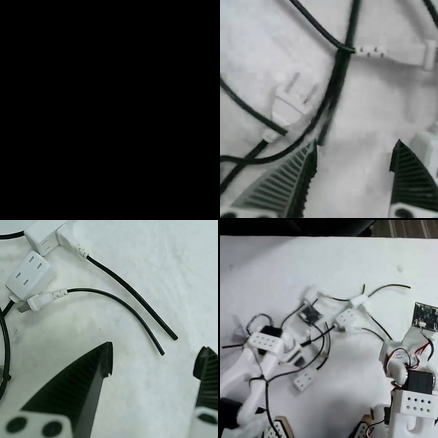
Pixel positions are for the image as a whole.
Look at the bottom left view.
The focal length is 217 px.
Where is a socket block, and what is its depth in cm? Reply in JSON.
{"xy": [29, 274], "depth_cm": 22.4}
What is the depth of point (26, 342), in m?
0.23
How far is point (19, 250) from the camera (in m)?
0.25
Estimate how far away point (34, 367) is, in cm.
22.8
